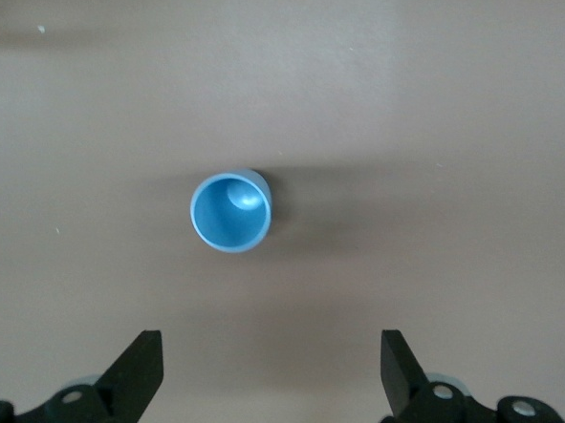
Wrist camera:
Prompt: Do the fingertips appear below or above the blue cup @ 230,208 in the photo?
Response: Below

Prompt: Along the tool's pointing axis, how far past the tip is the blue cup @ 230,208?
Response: 11.9 inches

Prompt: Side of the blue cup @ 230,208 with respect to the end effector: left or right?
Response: Left

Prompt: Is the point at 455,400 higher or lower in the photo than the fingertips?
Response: Lower

